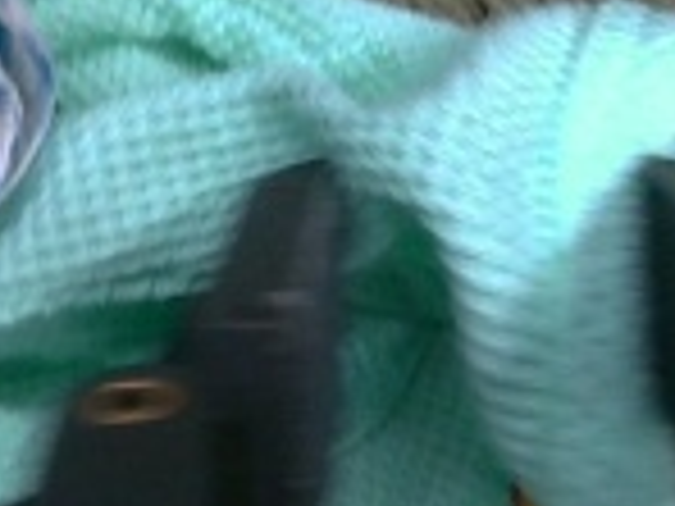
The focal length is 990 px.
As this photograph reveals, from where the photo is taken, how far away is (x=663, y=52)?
4.35 inches

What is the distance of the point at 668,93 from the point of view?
0.356 feet

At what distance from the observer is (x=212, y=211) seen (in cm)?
11.1

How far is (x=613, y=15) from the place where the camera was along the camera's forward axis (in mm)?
112

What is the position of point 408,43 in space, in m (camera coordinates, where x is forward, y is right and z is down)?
(0.130, 0.010, -0.028)

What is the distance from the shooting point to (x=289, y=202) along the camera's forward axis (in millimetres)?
95

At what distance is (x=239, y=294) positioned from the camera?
81 mm

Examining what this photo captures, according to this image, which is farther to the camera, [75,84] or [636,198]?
[75,84]

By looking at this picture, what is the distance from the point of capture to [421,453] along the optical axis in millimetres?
125

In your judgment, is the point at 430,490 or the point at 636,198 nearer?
the point at 636,198

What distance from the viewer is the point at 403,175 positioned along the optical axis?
9.7 centimetres

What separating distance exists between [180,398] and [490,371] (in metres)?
0.036

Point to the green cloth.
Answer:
(129, 316)

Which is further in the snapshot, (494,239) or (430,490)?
(430,490)

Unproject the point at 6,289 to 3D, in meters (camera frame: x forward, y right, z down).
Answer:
(0.111, -0.036, 0.004)

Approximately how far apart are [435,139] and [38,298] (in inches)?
1.88
